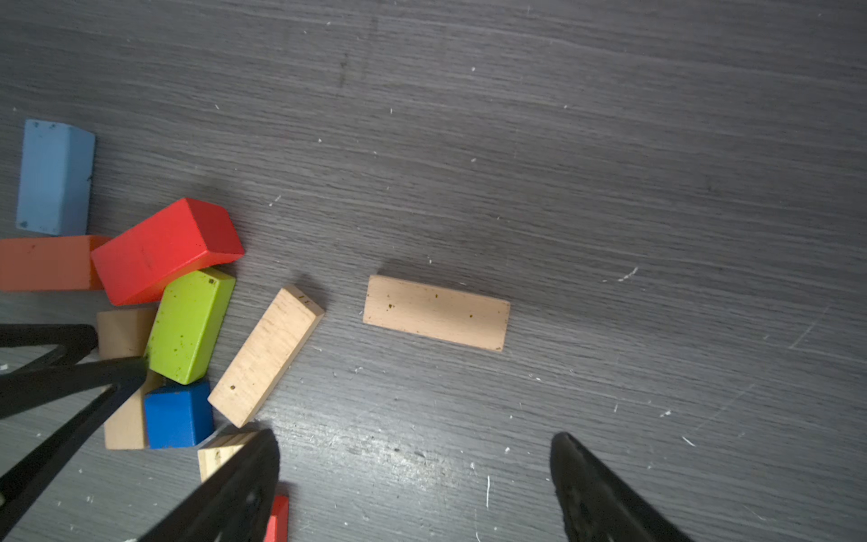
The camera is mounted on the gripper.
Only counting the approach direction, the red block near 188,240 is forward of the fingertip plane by 8.3 centimetres.
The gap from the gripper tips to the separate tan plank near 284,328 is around 10.2 centimetres.
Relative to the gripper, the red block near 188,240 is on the left.
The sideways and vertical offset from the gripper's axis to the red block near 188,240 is 11.4 centimetres left and 3.2 centimetres up.
